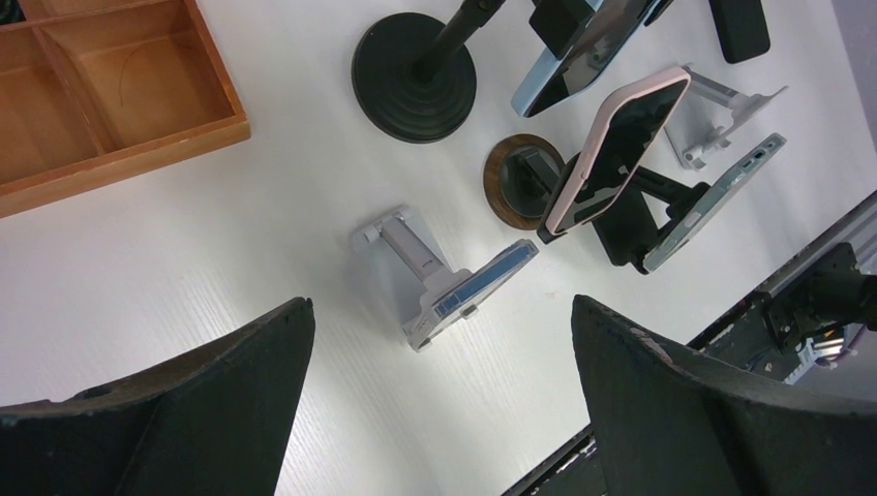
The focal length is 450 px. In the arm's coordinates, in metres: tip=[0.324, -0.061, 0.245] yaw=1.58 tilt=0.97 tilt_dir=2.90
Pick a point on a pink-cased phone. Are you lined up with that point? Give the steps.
Pink-cased phone: at (637, 90)
Where the gripper would land if lowered vertically: (347, 284)
Error right in the image ≈ 0.154 m
Error up in the image ≈ 0.121 m
Image right, in the arm's axes = (cos(yaw), sin(yaw)) = (cos(1.58), sin(1.58)) = (-0.009, 1.000)
Image up, in the arm's axes = (-sin(yaw), cos(yaw)) = (-1.000, -0.009)
Move = error right · image right + error up · image up = 0.154 · (-0.009, 1.000) + 0.121 · (-1.000, -0.009) = (-0.122, 0.153) m
Goal = tip + move = (0.324, -0.061) + (-0.122, 0.153) = (0.202, 0.092) m
Length of the move = √((-0.122)² + 0.153²) = 0.196 m
Lined up (within 0.02 m)? 0.196 ≥ 0.02, so no
